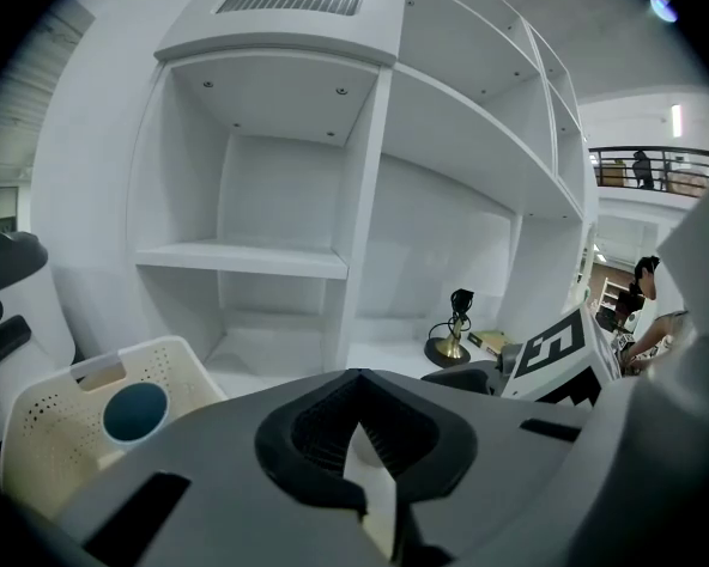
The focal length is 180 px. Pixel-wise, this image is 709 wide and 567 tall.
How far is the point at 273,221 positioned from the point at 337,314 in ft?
0.865

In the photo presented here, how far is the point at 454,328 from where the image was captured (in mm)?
437

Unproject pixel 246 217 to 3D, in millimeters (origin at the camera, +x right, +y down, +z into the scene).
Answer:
(-236, -144, 347)

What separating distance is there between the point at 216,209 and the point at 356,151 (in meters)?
0.307

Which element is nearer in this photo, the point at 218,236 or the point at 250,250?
the point at 250,250

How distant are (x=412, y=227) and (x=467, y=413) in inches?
18.33

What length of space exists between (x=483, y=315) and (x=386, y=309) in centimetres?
43.6

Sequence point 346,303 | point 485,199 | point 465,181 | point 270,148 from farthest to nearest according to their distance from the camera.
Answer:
point 485,199 > point 465,181 > point 270,148 > point 346,303

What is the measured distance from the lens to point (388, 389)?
81 millimetres

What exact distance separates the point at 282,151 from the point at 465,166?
0.414 meters

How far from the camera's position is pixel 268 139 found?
0.996 ft

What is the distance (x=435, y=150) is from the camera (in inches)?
12.01

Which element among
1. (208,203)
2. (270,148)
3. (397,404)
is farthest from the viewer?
(270,148)

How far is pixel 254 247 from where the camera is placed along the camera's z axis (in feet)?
0.853

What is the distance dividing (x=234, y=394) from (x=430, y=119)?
1.839ft

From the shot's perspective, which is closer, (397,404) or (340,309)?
(397,404)

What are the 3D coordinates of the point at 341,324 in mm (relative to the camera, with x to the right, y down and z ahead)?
(-15, 48, 208)

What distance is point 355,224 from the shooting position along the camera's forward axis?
0.596 feet

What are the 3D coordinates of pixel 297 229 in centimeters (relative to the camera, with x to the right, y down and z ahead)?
(-12.6, -12.1, 38.1)

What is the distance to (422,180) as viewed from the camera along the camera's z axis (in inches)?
16.55

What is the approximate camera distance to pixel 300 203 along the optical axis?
1.200 ft

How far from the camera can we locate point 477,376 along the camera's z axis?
158 mm

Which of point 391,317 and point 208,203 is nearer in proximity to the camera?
point 208,203
